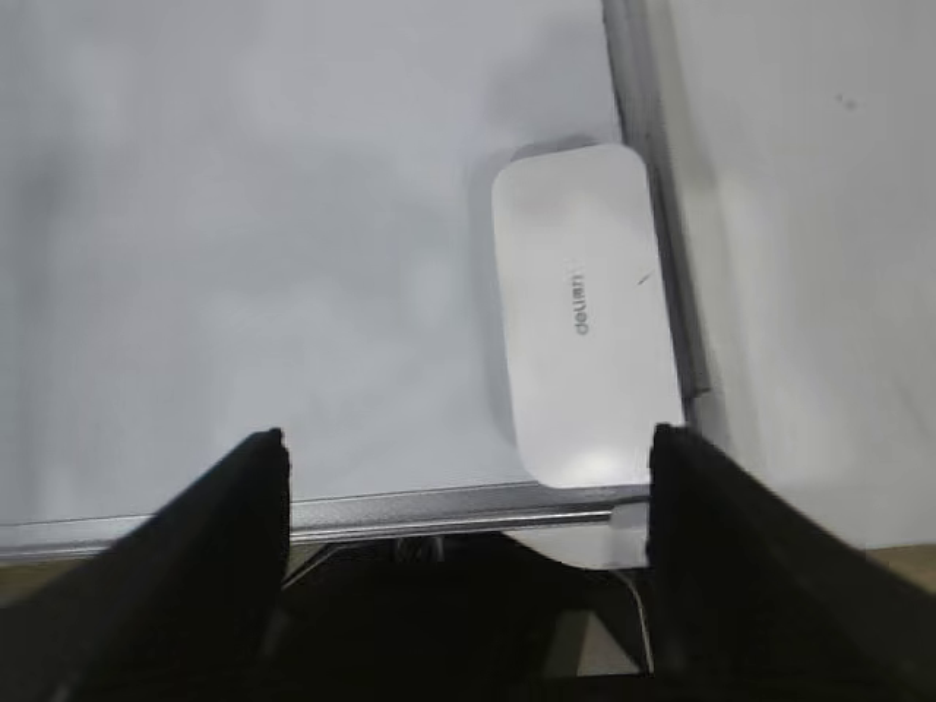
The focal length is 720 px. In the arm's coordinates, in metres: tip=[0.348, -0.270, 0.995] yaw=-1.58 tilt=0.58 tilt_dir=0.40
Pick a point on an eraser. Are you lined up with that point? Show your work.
Eraser: pixel (584, 313)
Where the gripper would land: (556, 431)
Error right in the picture ~ 0.011 m
Error up in the picture ~ 0.043 m
Picture right, in the arm's axes = (cos(yaw), sin(yaw)) = (cos(-1.58), sin(-1.58)) = (-0.009, -1.000)
Picture up, in the arm's axes = (-sin(yaw), cos(yaw)) = (1.000, -0.009)
Move = error right * picture right + error up * picture up = 0.011 * (-0.009, -1.000) + 0.043 * (1.000, -0.009) = (0.043, -0.011) m
New position = tip + move = (0.348, -0.270) + (0.043, -0.011) = (0.391, -0.281) m
Length of the move = sqrt(0.043**2 + (-0.011)**2) = 0.044 m
Lined up (within 0.02 m)? 0.044 >= 0.02, so no
